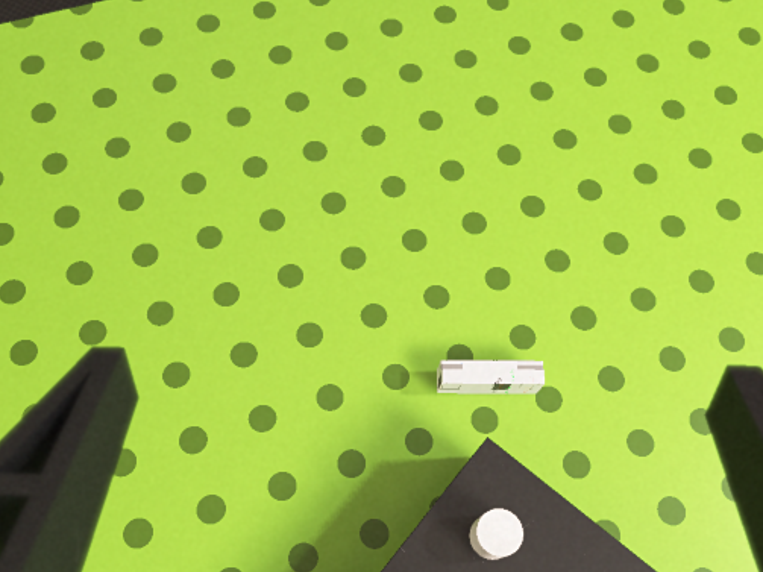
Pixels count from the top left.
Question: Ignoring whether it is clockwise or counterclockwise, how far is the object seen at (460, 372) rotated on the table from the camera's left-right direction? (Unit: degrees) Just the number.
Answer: 0

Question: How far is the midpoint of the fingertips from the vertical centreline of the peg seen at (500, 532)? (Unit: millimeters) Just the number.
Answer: 61

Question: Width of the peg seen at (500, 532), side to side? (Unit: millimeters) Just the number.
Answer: 21

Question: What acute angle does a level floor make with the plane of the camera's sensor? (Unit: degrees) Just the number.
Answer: 24

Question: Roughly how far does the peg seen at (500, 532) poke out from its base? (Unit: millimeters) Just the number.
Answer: 22

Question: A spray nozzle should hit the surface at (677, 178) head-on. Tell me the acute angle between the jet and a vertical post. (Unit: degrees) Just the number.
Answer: 0

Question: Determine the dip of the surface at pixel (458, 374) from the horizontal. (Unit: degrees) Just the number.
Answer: 1

